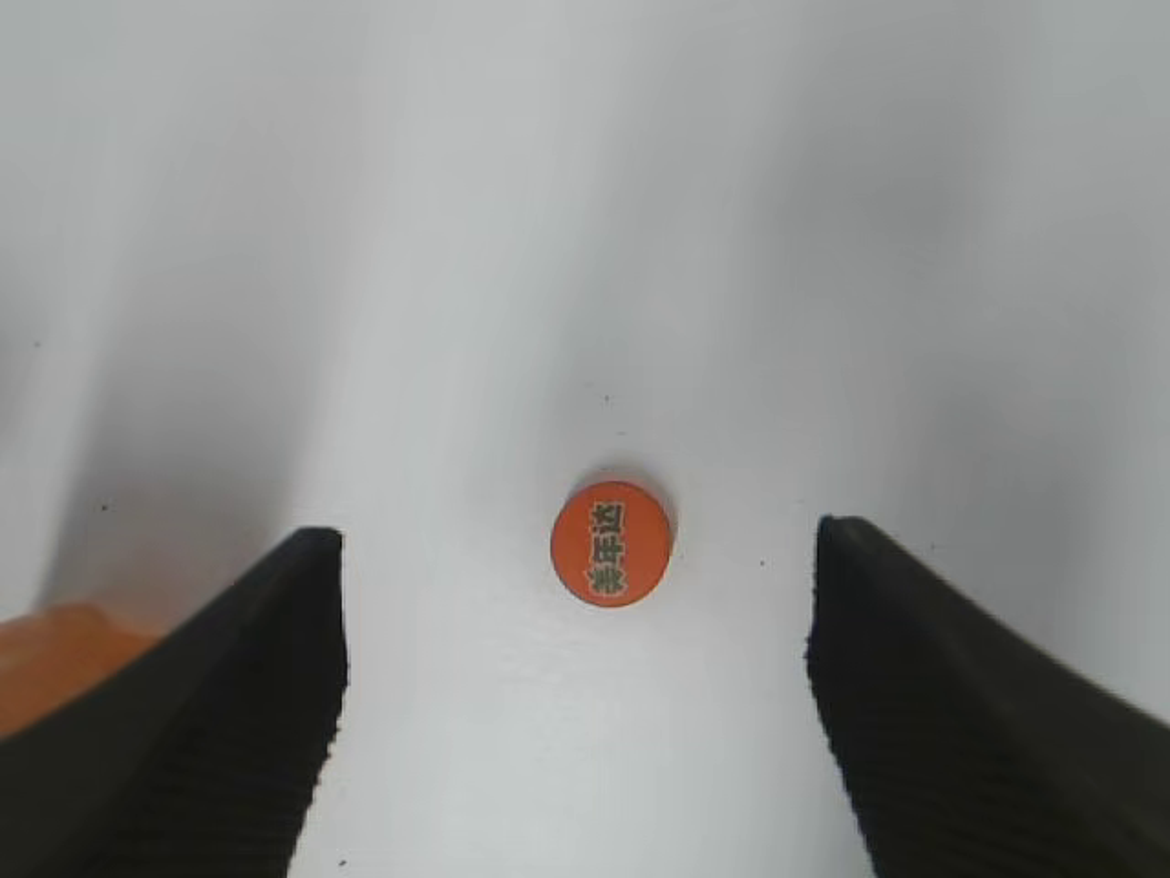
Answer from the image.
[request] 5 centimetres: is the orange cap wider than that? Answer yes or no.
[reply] no
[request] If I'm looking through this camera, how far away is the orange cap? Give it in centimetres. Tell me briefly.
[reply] 20.2 centimetres from the camera.
